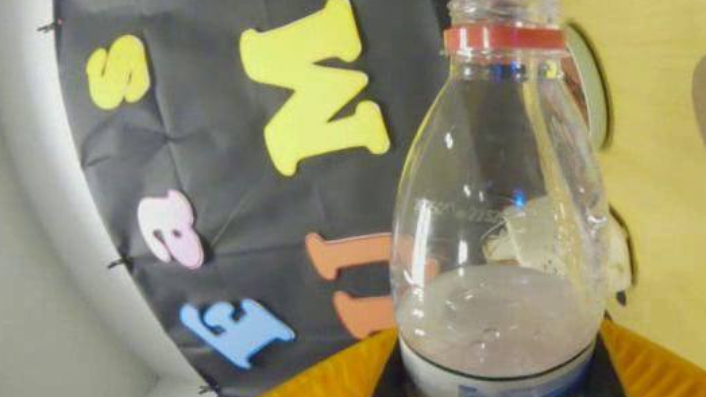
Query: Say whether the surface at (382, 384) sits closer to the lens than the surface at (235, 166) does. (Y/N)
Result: Y.
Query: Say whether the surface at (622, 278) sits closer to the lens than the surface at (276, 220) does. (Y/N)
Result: Y.
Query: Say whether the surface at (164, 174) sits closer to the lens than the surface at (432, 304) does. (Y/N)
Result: N.
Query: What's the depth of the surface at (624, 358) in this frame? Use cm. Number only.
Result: 9.8
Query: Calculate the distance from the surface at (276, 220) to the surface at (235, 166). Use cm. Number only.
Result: 16.1
